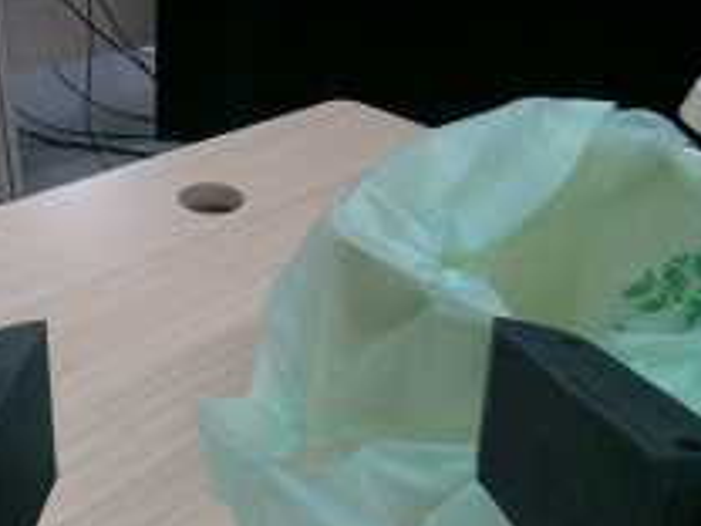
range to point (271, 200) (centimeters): 54.8
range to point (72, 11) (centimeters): 166.1
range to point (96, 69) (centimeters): 237.1
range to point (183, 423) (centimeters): 34.3
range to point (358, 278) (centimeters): 22.3
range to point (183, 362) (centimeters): 38.0
